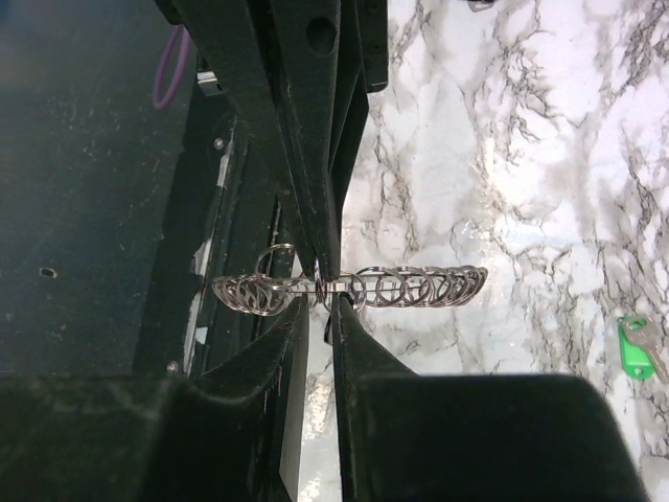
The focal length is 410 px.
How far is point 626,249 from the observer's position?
344 millimetres

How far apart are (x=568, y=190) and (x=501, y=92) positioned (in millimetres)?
116

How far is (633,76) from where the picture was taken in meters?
0.37

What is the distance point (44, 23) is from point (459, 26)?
54.7 cm

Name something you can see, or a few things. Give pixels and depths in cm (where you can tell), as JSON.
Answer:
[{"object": "keyring", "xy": [417, 283]}, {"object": "green key", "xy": [638, 348], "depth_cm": 32.4}]

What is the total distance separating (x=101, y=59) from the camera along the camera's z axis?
516 mm

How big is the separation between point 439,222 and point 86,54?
497 mm

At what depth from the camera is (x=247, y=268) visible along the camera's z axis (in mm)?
413

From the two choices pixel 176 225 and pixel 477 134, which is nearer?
pixel 477 134

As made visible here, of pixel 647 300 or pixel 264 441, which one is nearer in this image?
pixel 264 441

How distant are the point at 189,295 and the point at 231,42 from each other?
345 mm

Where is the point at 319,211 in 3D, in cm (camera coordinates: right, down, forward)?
(-0.6, -1.4, 13.7)

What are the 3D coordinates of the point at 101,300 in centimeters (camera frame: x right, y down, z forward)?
(-25.4, 5.1, 43.9)

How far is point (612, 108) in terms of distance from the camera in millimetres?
372

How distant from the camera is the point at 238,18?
10.7cm

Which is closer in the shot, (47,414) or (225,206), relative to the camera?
(47,414)

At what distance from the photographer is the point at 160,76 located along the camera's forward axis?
0.49 meters

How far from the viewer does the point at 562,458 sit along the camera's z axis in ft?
0.10
